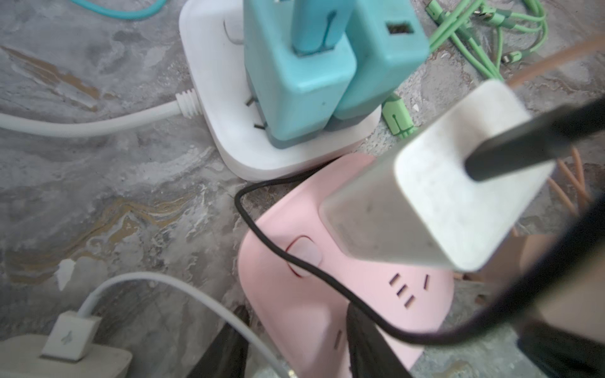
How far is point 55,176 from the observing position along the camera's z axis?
0.342ft

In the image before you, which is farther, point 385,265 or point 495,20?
point 495,20

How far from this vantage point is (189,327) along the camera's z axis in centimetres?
10.7

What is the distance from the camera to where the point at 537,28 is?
0.230 m

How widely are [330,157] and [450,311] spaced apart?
0.433 feet

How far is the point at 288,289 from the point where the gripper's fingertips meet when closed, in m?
0.012

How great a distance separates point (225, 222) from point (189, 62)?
0.252 feet

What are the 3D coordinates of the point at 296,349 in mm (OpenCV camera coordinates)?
(0, 62, 91)

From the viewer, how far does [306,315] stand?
0.094 m

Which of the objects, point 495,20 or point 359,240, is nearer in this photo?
point 359,240

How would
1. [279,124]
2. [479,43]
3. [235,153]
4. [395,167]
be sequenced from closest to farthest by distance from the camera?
[395,167] < [279,124] < [235,153] < [479,43]

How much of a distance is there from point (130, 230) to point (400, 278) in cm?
13.9

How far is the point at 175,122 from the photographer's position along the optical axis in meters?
0.123

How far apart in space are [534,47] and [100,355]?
0.419 metres

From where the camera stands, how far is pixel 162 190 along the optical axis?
4.53 inches

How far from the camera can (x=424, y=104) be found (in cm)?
17.5

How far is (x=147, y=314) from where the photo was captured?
10.4cm

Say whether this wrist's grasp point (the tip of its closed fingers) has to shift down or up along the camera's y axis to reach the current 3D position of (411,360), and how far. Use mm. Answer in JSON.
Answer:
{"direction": "down", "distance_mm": 24}

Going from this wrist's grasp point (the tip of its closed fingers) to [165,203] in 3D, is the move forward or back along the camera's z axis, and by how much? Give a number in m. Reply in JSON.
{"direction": "forward", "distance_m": 0.020}

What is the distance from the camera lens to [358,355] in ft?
0.250

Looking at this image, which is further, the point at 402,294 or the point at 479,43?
the point at 479,43

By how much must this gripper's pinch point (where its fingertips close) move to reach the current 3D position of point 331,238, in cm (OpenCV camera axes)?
(1.7, -3.1, 0.8)

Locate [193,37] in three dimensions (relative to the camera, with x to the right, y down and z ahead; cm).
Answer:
(-5.0, -7.1, 10.3)

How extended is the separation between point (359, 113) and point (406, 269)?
77mm

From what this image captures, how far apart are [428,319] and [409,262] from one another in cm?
7.0

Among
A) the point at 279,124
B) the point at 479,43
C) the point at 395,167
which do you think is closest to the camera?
the point at 395,167

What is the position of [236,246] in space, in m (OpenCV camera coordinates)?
(-0.034, 0.028, 0.120)
